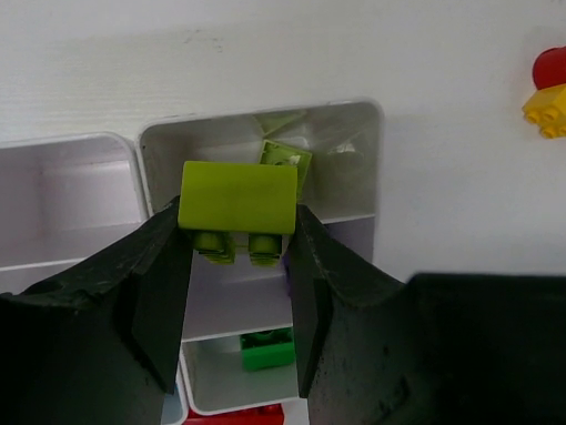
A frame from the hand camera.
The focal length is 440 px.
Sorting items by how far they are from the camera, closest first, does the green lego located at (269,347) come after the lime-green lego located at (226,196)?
yes

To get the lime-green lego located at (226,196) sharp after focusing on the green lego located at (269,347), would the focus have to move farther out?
no

